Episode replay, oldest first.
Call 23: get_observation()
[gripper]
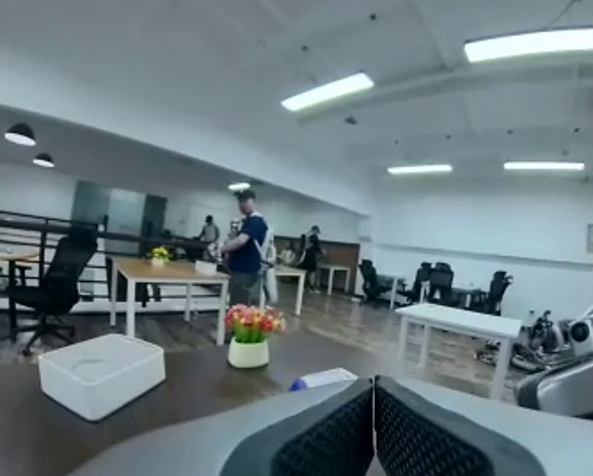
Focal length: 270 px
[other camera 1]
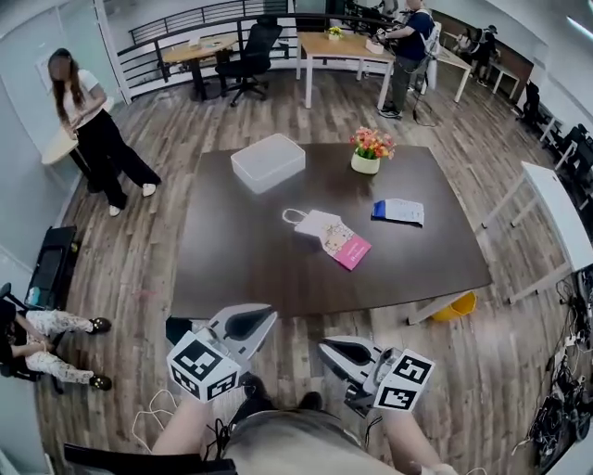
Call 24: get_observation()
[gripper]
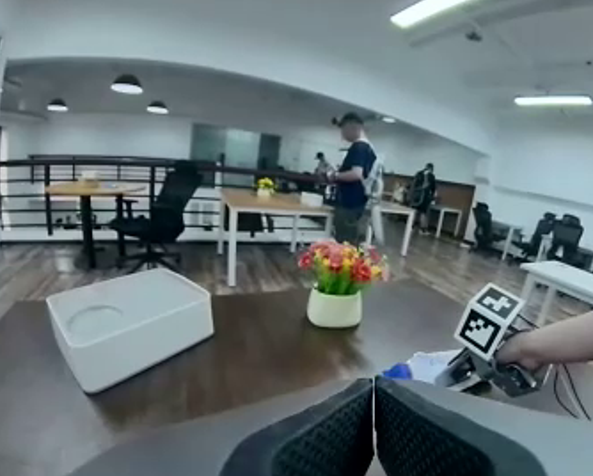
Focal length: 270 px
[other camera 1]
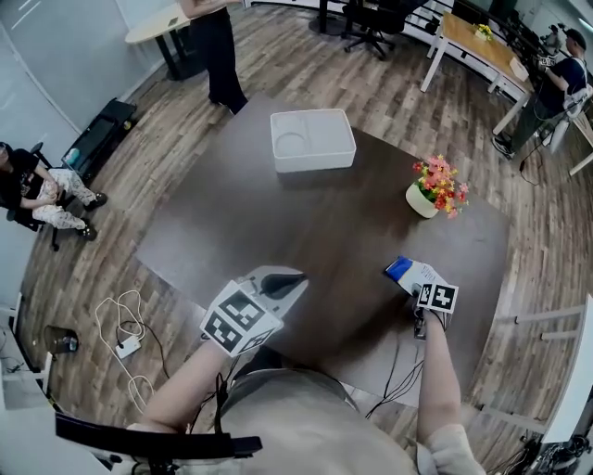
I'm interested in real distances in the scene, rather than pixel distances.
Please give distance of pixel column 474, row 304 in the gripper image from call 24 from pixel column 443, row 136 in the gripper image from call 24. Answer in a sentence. It comes to 5.31 metres.
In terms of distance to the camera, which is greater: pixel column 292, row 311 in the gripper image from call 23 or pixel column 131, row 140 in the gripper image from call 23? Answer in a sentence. Pixel column 292, row 311 in the gripper image from call 23 is more distant.
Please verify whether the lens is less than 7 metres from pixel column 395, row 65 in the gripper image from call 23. Yes
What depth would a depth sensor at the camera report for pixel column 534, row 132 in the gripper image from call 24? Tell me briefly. About 3.83 metres from the camera.
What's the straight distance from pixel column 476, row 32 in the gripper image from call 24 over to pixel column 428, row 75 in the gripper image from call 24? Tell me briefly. Looks like 2.08 metres.
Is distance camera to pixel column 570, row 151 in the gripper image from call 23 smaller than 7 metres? Yes
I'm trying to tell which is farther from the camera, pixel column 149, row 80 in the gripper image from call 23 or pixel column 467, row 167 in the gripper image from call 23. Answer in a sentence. Pixel column 467, row 167 in the gripper image from call 23 sits farther back.
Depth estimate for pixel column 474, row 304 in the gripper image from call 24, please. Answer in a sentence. I'd estimate 0.31 metres.
